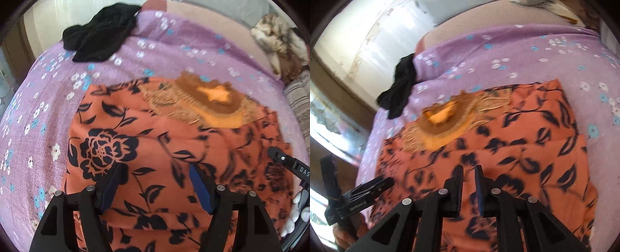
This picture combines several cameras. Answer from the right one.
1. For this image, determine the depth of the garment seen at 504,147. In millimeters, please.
Depth: 136 mm.
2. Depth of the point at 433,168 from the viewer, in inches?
Close to 6.5 in.
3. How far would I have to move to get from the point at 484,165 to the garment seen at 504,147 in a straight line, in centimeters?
They're about 3.2 cm apart.
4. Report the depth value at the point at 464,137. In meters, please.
It's roughly 0.177 m from the lens.
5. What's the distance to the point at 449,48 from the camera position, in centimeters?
The camera is 34.0 cm from the point at 449,48.
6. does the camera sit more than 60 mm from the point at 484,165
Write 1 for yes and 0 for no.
1
